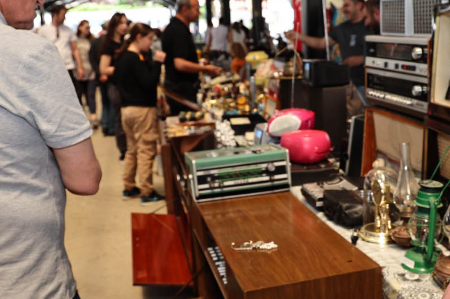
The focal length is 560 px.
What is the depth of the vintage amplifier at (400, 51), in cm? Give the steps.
Endpoints: (365, 44), (427, 51)
Real size ≈ 24.3 cm
Apparent size = √((427 - 365)² + (51 - 44)²) = 62 px
Distance = focal length · real size / apparent size = 560 · 24.3 / 62 = 219.5 cm
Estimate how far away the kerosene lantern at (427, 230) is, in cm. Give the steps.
Endpoints: (435, 180), (417, 273)
Real size ≈ 29.1 cm
Apparent size = √((435 - 417)² + (273 - 180)²) = 95 px
Distance = focal length · real size / apparent size = 560 · 29.1 / 95 = 171.5 cm
